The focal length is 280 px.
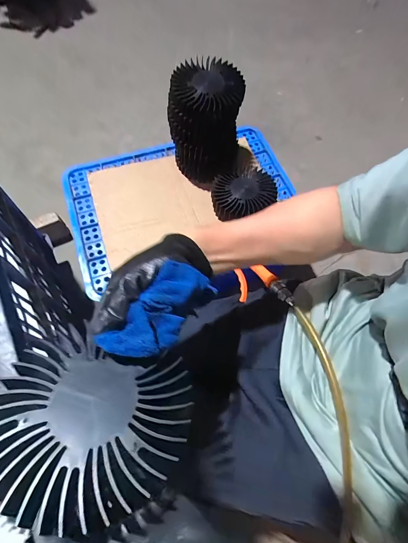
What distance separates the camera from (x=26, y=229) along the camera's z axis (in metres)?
0.652

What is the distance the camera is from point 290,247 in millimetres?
340

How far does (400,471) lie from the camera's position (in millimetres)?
306

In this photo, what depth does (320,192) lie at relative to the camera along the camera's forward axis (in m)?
0.356

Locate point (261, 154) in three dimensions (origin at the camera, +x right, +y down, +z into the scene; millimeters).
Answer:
(163, -333, 793)

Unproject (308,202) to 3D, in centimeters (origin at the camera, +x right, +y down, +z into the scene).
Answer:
(13.1, -8.8, 35.3)

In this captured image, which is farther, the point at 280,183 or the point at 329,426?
the point at 280,183

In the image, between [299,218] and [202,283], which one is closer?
[202,283]

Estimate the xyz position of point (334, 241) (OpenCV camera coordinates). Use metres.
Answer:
(0.162, -0.038, 0.348)

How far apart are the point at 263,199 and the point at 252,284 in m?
0.258

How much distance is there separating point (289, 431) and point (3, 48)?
1689 millimetres

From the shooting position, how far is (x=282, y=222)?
1.103ft

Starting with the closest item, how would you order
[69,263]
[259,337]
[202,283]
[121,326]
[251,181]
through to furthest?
1. [121,326]
2. [202,283]
3. [259,337]
4. [251,181]
5. [69,263]

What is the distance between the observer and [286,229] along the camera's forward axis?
1.089 feet

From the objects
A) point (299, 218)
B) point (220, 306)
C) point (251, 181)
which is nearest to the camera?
point (299, 218)

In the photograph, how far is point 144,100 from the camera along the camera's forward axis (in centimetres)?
118.3

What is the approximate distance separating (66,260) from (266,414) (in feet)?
2.441

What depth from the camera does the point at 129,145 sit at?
115.3 centimetres

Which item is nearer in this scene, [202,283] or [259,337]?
[202,283]

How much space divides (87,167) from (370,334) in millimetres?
750

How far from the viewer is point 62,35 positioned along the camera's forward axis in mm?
1249

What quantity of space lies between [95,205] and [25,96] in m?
1.016
